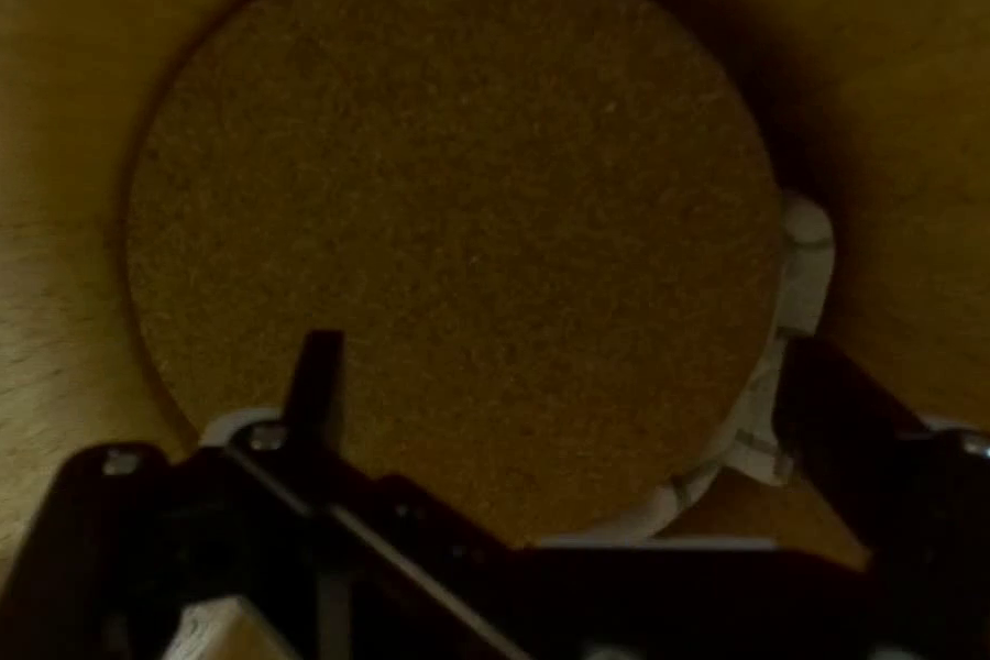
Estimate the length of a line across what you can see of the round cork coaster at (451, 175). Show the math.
Actual size ≈ 18.3 cm
Edge pixels: (157, 110), (766, 332)
Size in the image = sqrt((766 - 157)^2 + (332 - 110)^2) = 648 px
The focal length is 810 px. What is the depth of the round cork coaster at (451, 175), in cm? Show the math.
Depth = focal length * actual size / size in the image = 810 * 18.3 / 648 = 22.9 cm
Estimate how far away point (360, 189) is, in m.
0.23
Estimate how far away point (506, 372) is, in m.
0.24
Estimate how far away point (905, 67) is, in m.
0.18
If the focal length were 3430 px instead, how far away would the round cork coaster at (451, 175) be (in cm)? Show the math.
Depth = focal length * actual size / size in the image = 3430 * 18.3 / 648 = 96.9 cm
